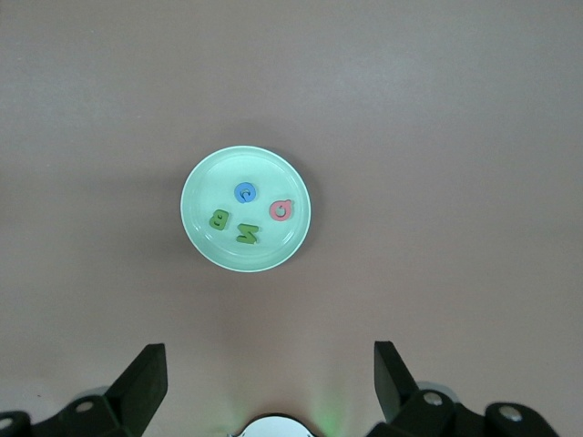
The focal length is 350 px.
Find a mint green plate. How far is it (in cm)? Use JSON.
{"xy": [235, 227], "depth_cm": 56.6}
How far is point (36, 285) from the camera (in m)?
0.614
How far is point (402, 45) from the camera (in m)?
0.492
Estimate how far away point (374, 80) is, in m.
0.505
